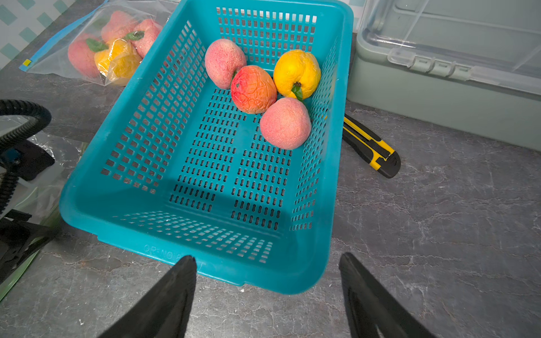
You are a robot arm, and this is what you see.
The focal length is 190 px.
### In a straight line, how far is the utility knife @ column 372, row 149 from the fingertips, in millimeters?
254 mm

